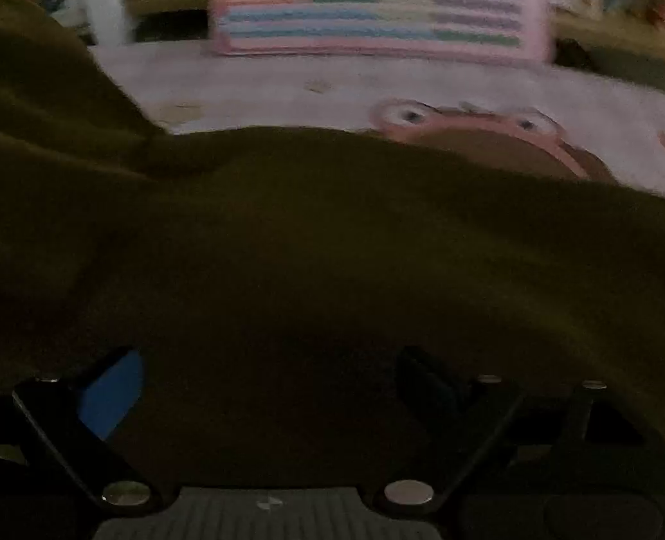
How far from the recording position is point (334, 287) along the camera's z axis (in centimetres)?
17.2

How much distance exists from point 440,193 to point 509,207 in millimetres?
35

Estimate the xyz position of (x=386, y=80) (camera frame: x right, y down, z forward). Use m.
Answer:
(0.046, -0.149, 0.359)

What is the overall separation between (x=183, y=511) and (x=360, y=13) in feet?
1.347

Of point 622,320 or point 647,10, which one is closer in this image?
point 622,320

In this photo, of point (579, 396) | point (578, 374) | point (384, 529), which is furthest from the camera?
point (578, 374)

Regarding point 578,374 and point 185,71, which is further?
point 185,71

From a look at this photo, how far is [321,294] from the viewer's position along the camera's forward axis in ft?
0.561

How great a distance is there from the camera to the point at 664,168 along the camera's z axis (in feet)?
0.945

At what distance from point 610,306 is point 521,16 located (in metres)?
0.302

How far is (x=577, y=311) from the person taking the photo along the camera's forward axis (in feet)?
0.611

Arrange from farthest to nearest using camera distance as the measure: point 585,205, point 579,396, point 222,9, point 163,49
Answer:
point 163,49 > point 222,9 > point 585,205 > point 579,396

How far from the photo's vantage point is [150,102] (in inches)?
13.63

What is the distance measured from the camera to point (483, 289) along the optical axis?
7.36 inches

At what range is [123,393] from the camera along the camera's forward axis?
106mm

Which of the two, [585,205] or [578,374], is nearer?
[578,374]

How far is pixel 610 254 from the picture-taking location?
0.205m

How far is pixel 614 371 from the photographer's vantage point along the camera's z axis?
6.54 inches

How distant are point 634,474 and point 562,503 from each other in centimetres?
1.5

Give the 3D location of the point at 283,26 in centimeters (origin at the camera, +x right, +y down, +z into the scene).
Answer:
(-3.8, -21.3, 38.2)

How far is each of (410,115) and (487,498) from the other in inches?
11.87

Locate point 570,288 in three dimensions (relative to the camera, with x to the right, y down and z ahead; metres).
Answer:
(0.106, 0.010, 0.194)

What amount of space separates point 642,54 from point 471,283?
41.1cm
